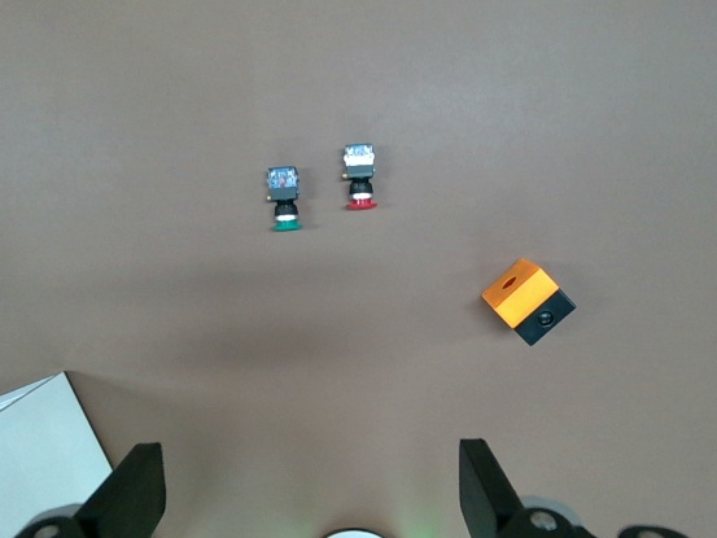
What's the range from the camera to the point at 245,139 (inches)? ~24.9 in.
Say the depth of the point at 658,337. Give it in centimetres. ~67.4 cm.
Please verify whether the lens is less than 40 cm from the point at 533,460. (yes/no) No.
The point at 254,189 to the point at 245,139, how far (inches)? ~2.5 in.
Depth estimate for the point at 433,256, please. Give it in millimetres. ~658 mm.
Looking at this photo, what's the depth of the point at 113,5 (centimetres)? ~60.2 cm.
